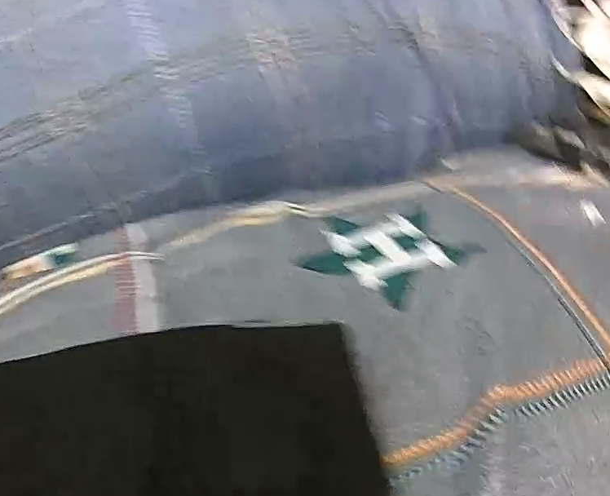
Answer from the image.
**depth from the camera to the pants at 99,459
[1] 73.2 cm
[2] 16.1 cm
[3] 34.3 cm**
[2]

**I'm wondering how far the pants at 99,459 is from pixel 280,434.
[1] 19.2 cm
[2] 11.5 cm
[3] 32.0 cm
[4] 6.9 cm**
[4]

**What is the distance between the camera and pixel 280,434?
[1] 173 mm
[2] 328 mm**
[1]

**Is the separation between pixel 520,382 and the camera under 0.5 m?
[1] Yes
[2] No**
[1]

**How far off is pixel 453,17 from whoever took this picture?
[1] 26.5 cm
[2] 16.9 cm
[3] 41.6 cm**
[3]

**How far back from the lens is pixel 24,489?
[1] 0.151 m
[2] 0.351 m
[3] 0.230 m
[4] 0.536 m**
[1]

